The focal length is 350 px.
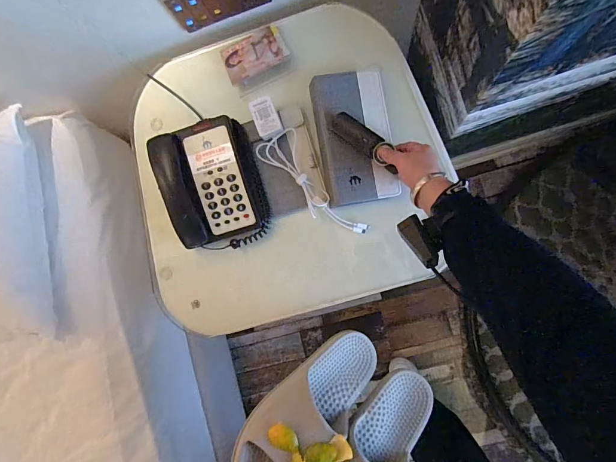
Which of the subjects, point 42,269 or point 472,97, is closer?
point 472,97

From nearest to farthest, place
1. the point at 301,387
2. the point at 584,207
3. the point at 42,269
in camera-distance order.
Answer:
the point at 301,387 → the point at 42,269 → the point at 584,207

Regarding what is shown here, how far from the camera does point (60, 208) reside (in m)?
0.762

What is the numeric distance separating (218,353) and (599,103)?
122.9 cm

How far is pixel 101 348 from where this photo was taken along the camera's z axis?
73.1cm

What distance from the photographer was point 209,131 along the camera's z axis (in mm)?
622

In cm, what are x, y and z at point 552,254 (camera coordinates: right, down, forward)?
(76.8, 7.3, 107.1)

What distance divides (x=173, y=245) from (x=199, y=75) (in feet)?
1.078

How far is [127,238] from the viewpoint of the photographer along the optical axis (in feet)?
2.710

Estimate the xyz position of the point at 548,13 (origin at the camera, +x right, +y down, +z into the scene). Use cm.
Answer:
(27.7, -25.0, 39.9)

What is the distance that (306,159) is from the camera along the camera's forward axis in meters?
0.640

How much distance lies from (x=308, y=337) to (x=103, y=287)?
64.7 centimetres

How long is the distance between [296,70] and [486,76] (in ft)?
1.061

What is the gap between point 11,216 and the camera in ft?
2.387

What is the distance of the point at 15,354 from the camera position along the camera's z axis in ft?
2.529

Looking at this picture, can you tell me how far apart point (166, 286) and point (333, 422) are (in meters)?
0.391

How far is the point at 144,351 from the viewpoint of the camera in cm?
78.0

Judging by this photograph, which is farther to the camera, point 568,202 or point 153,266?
point 568,202

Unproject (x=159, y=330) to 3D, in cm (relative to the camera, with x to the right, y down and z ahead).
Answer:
(-35.0, 23.7, 83.6)

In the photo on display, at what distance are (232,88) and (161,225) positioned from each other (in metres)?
0.292

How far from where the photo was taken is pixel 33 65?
2.413 ft

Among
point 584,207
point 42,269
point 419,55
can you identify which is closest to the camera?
point 42,269

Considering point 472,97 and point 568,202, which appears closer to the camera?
point 472,97
